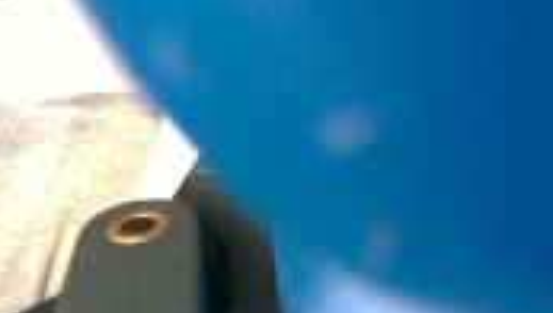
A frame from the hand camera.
| closer one (pixel (62, 43), pixel (123, 266)) | pixel (123, 266) |
| pixel (241, 231) camera distance | 8.9 centimeters |
| foreground pick, pixel (20, 221) vs pixel (119, 253) | pixel (119, 253) |
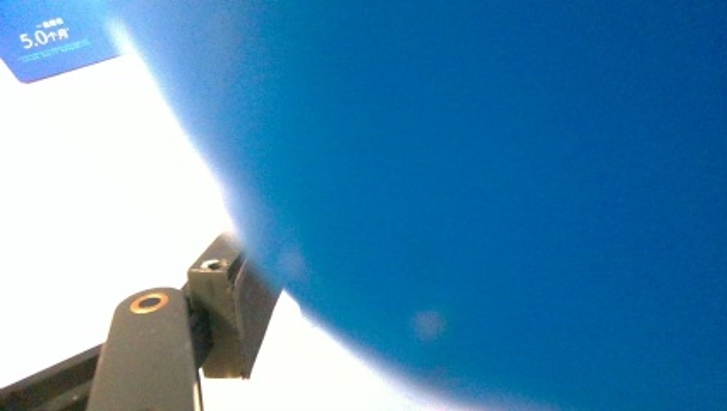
| closer one (pixel (33, 125), pixel (71, 57)) | pixel (33, 125) |
| pixel (292, 338) camera distance | 14.7 centimeters |
| foreground pick, pixel (211, 228) vs pixel (86, 132) | pixel (211, 228) |
